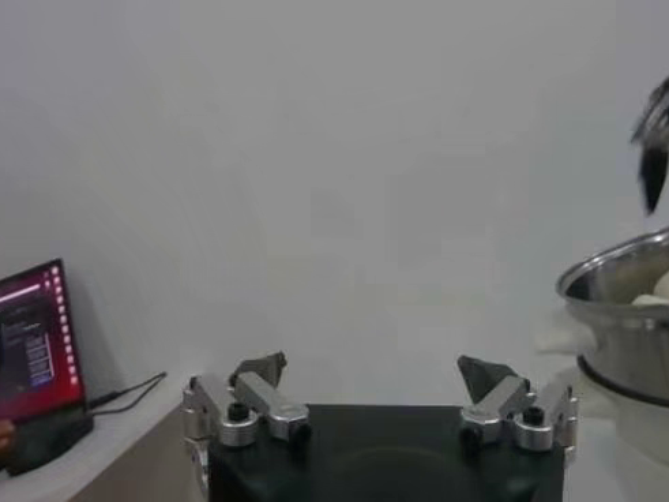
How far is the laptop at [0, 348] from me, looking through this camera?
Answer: 0.75 meters
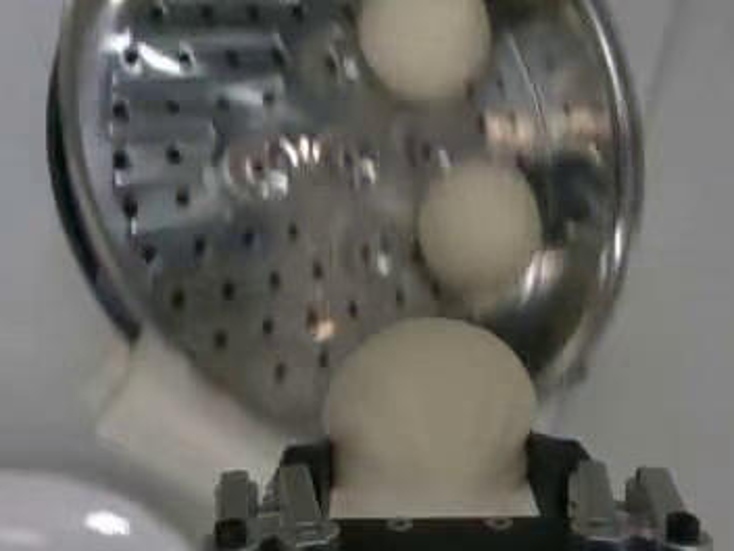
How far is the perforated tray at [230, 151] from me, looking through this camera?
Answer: 0.36 meters
